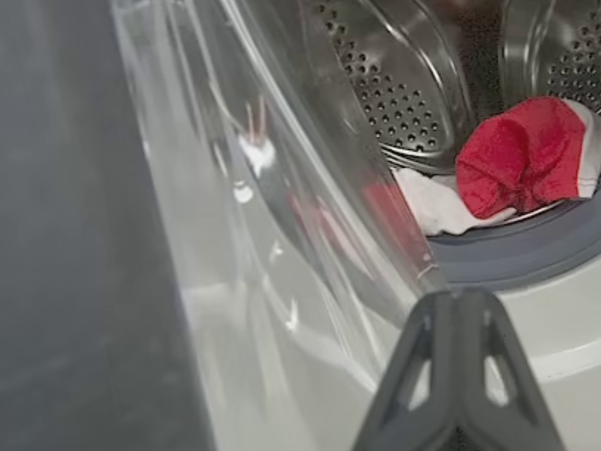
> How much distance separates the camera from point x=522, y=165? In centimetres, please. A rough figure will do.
Approximately 54 cm.
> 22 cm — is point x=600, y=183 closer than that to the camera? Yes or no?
No.
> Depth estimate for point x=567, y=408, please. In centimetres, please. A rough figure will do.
Approximately 54 cm.
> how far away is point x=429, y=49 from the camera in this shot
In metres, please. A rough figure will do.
Approximately 0.81 m.
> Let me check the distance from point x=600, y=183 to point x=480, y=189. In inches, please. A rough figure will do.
Approximately 4 in.
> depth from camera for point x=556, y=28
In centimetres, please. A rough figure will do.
Approximately 75 cm.
